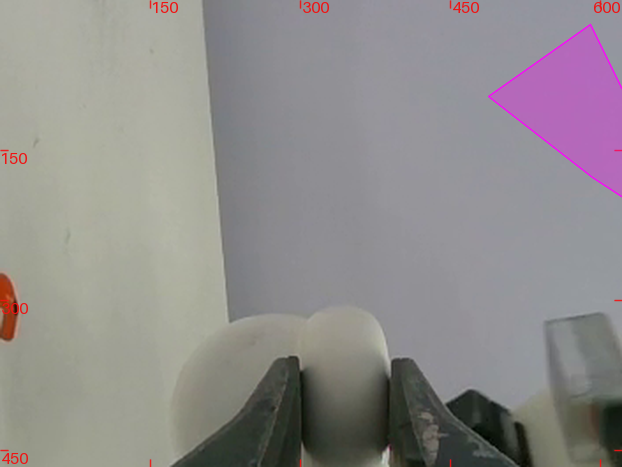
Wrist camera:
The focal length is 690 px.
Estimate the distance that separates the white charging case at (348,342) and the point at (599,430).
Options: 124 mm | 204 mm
124 mm
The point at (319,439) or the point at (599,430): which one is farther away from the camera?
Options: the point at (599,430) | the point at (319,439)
the point at (599,430)
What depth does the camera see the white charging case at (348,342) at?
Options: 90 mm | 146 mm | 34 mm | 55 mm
146 mm
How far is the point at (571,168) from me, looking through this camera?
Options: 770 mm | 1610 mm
770 mm
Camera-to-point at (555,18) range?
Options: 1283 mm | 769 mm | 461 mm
769 mm
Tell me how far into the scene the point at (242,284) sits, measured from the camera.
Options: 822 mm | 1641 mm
822 mm
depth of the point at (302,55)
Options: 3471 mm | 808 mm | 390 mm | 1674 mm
808 mm
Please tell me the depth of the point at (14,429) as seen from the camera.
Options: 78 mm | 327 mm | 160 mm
327 mm
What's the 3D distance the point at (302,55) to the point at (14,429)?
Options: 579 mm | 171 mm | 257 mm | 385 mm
579 mm
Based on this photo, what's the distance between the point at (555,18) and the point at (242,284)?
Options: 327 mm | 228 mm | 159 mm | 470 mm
470 mm
